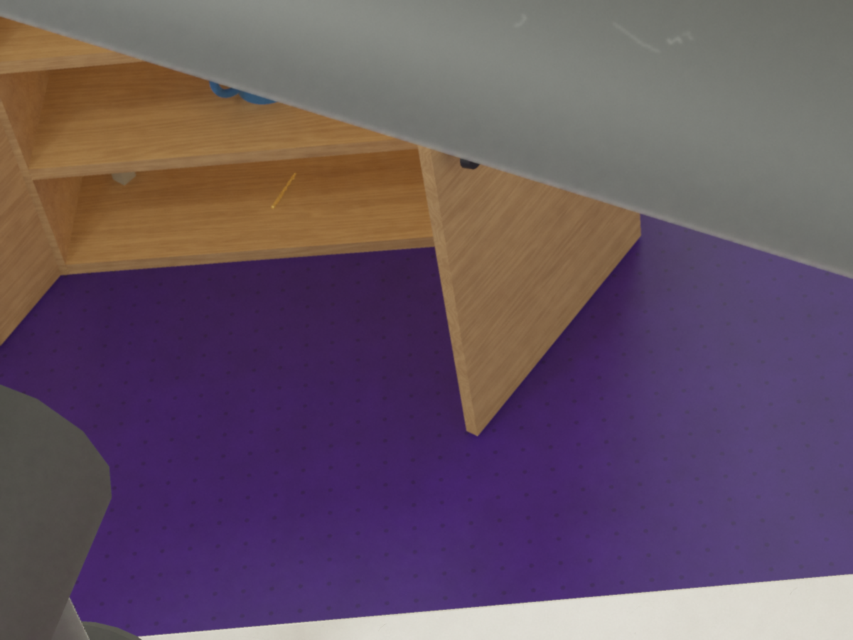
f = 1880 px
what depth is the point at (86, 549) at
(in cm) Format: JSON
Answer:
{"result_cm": 65.8}
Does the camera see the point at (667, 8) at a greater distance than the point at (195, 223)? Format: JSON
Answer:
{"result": false}
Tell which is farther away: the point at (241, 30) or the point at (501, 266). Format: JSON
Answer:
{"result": "point at (501, 266)"}
